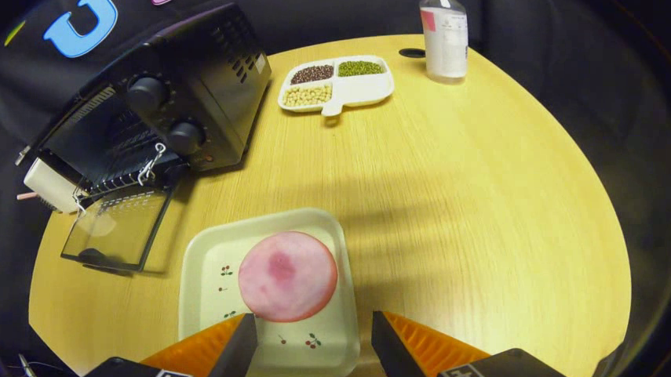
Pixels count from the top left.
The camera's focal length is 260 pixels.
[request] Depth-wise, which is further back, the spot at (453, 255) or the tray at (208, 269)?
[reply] The tray at (208, 269).
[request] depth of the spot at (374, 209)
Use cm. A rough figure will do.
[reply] Approx. 22 centimeters.
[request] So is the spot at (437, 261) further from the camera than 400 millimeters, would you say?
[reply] No.
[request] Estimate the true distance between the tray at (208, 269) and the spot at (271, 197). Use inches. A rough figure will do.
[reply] Approx. 4 inches.
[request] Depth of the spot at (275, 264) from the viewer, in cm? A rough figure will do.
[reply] Approx. 19 centimeters.
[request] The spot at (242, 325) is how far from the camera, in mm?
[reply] Approx. 114 millimeters.
